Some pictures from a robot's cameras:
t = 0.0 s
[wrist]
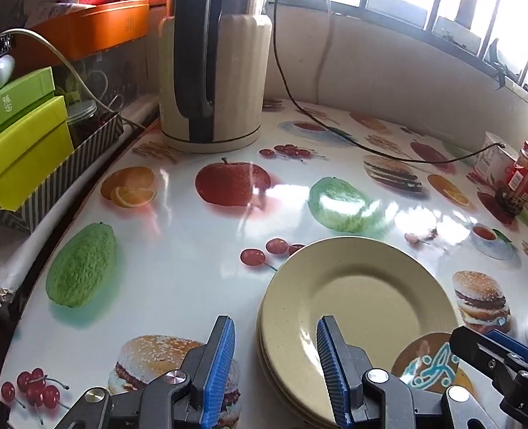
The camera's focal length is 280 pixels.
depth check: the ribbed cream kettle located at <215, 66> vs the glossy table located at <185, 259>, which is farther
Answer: ribbed cream kettle
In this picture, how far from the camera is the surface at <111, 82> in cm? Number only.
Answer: 40.2
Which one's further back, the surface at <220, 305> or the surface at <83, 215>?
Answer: surface at <83, 215>
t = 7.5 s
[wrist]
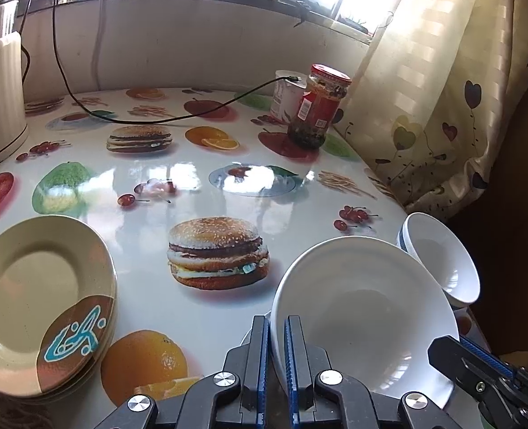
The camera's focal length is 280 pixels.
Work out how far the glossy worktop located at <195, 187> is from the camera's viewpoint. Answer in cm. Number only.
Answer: 30.7
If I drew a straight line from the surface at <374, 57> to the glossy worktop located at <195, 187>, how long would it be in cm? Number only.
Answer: 48.0
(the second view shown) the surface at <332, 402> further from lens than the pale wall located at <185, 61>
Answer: No
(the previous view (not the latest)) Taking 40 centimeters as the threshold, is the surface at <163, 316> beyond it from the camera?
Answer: No
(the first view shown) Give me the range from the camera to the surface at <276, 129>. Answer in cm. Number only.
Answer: 41.8
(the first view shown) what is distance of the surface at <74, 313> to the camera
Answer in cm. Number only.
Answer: 17.5
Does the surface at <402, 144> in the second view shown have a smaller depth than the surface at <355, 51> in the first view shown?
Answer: No
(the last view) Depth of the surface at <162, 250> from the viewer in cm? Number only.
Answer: 23.5
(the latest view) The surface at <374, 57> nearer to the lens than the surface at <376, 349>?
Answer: No
